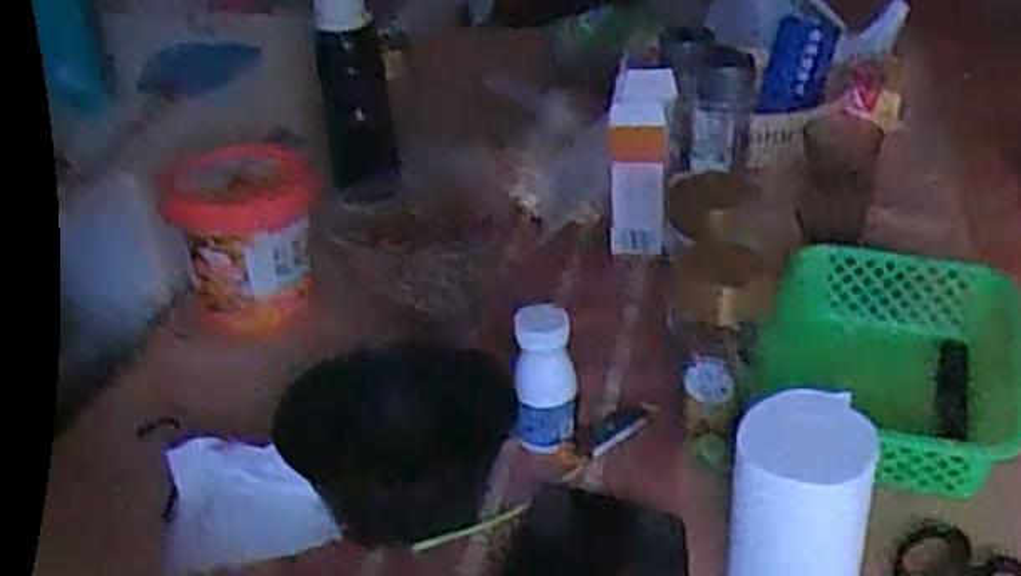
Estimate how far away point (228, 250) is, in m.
0.935
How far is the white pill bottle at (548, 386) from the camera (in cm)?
78.9
